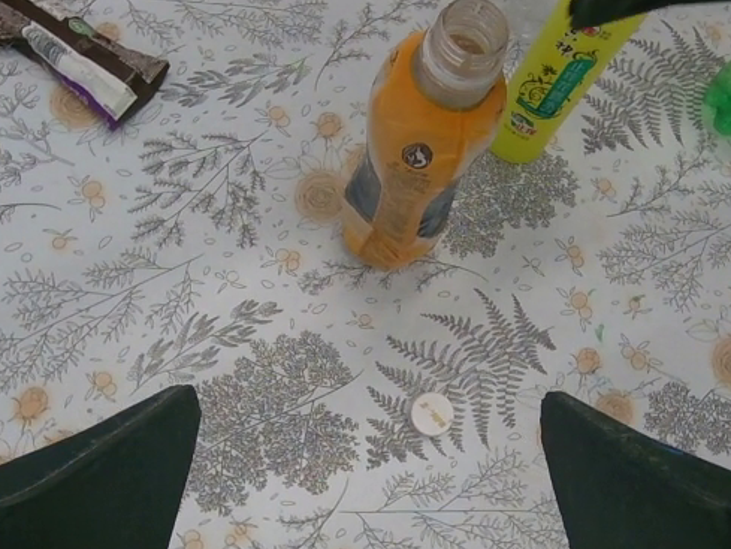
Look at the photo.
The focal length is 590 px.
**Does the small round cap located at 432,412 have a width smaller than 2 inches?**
yes

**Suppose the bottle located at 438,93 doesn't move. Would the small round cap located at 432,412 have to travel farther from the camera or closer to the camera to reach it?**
closer

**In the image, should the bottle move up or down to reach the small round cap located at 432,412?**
down

